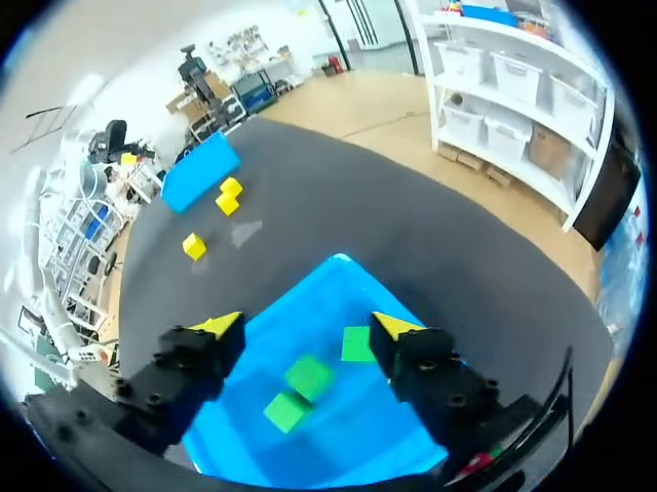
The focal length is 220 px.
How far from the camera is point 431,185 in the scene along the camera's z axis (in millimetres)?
261

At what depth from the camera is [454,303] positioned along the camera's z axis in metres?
0.173

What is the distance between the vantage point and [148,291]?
369 mm

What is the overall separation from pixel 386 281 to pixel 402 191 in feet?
0.436

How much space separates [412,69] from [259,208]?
3.436m

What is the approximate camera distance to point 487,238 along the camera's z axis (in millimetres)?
191

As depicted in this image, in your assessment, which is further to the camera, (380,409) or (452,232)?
(452,232)

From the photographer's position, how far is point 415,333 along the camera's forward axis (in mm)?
74

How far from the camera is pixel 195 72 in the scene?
1.502m

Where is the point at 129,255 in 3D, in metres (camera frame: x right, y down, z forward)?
(-0.614, 0.055, 0.524)

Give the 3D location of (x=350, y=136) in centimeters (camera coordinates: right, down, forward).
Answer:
(30.6, -88.2, 170.8)

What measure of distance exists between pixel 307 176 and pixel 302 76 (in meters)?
4.521

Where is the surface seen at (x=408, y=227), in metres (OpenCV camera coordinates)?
(0.110, -0.014, 0.242)

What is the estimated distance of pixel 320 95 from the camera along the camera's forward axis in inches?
104.37

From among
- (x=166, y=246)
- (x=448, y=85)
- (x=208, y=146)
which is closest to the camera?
(x=166, y=246)

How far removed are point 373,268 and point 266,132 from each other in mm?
529

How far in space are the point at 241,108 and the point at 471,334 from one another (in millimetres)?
3781

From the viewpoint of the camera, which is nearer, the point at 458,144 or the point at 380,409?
the point at 380,409

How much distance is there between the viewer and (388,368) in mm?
78

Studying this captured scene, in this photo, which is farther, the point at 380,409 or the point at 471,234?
the point at 471,234

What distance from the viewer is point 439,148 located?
1.215m

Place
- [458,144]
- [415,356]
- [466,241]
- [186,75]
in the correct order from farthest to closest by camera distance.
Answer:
[186,75], [458,144], [466,241], [415,356]

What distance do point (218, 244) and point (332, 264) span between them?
26.3 cm
